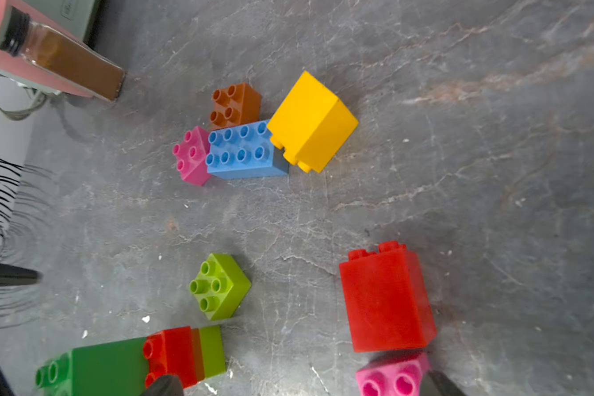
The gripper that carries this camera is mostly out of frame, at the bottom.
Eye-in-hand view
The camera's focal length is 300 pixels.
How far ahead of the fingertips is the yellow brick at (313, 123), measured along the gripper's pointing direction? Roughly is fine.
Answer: 0.11 m in the pointing direction.
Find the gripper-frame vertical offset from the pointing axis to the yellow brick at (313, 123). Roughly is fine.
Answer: Go 0.06 m up.
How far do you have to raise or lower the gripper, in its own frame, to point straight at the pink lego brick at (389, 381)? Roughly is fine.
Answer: The gripper should go 0.04 m down.
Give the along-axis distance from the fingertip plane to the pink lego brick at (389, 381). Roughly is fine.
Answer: Close to 0.03 m.
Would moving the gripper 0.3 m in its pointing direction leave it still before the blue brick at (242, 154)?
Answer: no
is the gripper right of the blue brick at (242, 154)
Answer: yes
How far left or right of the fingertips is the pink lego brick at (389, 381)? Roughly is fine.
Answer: Maybe 0.04 m right.
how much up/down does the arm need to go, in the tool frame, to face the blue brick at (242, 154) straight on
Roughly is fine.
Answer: Move 0.03 m up.
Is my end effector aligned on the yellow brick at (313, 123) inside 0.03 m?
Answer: no
